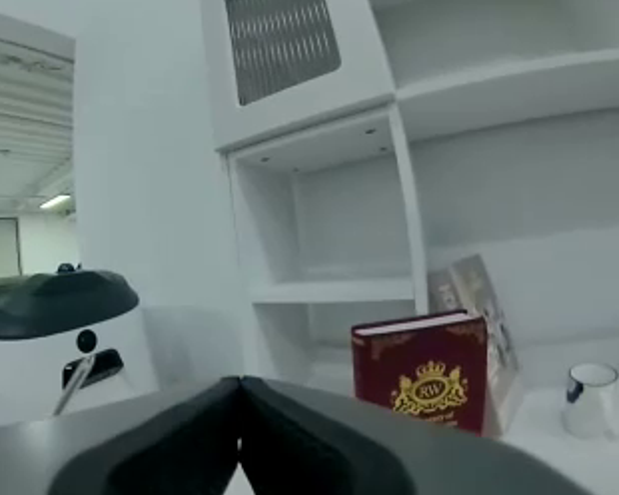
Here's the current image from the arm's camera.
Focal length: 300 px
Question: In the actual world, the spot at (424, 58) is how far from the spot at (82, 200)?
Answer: Around 146.6 centimeters

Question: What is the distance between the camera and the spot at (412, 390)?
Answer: Around 35.6 centimeters

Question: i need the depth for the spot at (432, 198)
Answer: Around 61.8 centimeters

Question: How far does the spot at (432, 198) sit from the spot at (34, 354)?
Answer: Around 89.5 centimeters

